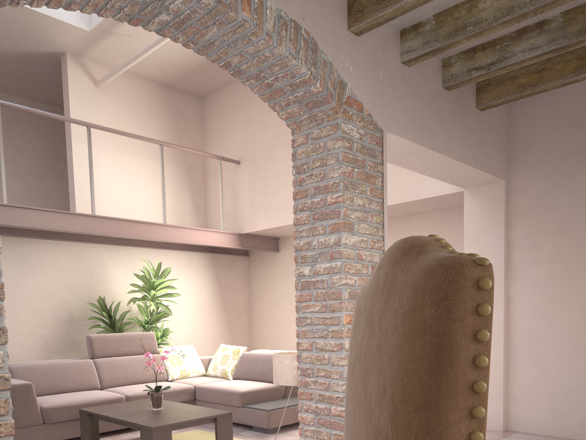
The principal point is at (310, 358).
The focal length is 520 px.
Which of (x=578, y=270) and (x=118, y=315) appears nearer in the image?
(x=578, y=270)

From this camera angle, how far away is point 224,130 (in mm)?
7235

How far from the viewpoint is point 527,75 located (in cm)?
382

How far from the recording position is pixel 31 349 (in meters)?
5.89

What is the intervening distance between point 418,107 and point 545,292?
1968 mm

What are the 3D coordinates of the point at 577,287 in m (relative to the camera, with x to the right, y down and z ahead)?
(2.21, -0.59, 4.29)

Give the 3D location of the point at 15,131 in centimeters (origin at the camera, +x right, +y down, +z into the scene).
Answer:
(-416, -320, 731)

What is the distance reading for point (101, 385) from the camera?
536 cm

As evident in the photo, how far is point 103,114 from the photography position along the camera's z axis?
6.48 m

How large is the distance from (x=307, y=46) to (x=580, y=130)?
266 centimetres

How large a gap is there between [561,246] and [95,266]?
517 cm

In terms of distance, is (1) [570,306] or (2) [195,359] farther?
(2) [195,359]

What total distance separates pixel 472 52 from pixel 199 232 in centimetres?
402

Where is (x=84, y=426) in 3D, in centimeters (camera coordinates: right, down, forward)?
(-190, 57, 437)

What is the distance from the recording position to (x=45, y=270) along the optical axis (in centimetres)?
597

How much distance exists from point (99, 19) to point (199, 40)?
399 cm

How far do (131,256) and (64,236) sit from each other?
2.81 ft

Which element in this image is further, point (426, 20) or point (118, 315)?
point (118, 315)

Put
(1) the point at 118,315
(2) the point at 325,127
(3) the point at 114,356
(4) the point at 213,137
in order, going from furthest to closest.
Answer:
(4) the point at 213,137
(1) the point at 118,315
(3) the point at 114,356
(2) the point at 325,127

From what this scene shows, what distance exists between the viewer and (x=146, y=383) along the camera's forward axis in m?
5.68

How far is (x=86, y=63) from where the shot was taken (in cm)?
630

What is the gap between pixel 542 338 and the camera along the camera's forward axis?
4.52m

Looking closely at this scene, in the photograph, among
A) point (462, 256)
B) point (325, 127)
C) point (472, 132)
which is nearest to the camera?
point (462, 256)
